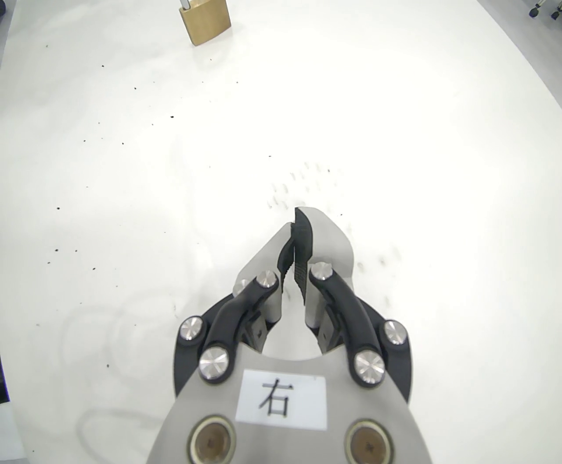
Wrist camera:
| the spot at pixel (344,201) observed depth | 16 cm. |
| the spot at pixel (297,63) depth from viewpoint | 19 cm. |
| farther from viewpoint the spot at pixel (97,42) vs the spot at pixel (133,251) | The spot at pixel (97,42). |
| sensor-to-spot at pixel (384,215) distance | 16 cm. |
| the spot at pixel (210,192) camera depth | 16 cm. |
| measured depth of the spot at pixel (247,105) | 18 cm. |
